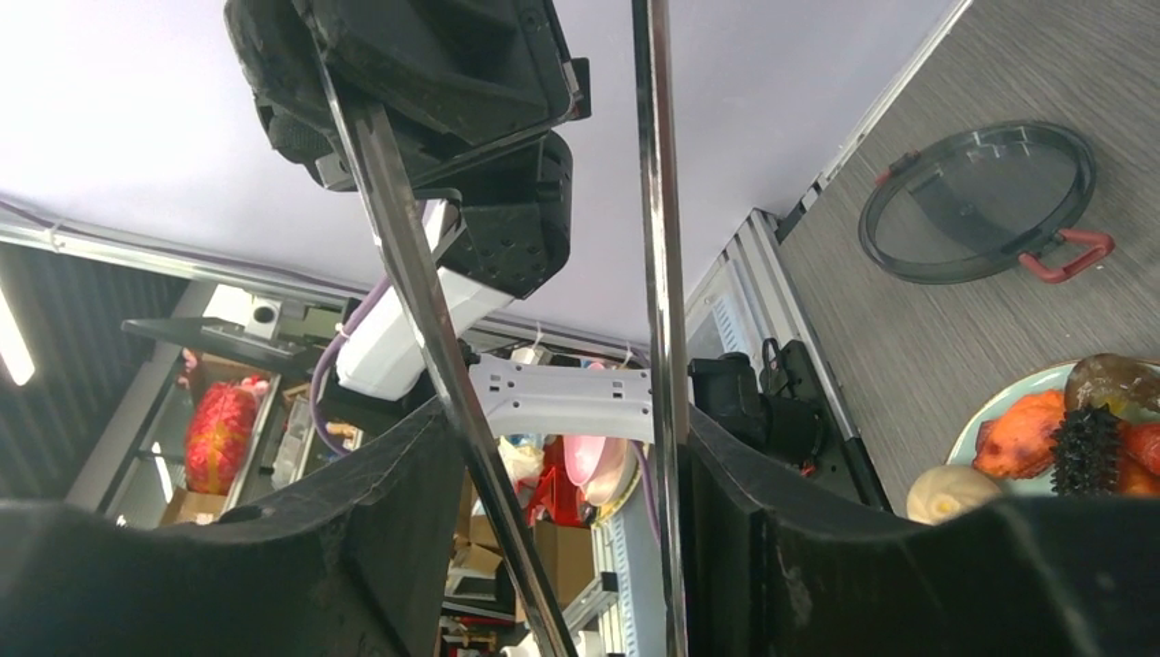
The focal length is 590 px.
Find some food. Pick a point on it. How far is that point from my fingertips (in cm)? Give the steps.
Where the fingertips would meet: at (560, 407), depth ≈ 14.9 cm
Food: at (1012, 444), depth ≈ 36.9 cm
Ahead = object depth - fingertip depth = 36.9 - 14.9 = 22.0 cm
Right of the fingertips ≈ 28.1 cm
Down from the fingertips ≈ 5.0 cm
Distance = √(ahead² + right² + down²) = √(22.0² + 28.1² + 5.0²) = 36.0 cm
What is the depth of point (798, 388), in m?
0.60
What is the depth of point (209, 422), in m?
3.58
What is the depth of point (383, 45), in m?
0.09
